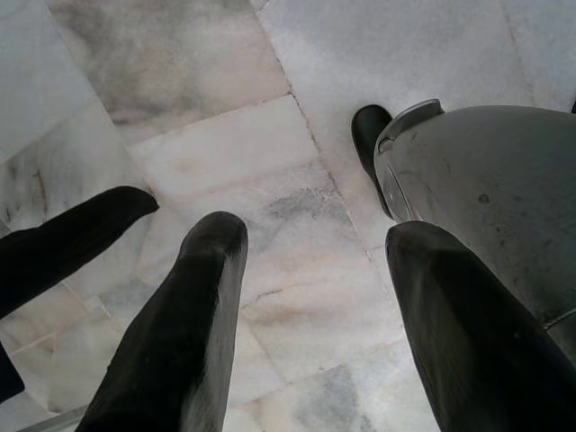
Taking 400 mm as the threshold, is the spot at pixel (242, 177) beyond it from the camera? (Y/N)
Y.
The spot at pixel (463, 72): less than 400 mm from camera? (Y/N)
N.
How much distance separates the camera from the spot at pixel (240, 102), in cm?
58.8 cm.
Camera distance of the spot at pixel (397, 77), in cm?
55.8 cm.
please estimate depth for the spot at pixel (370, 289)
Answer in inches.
26.5 in.
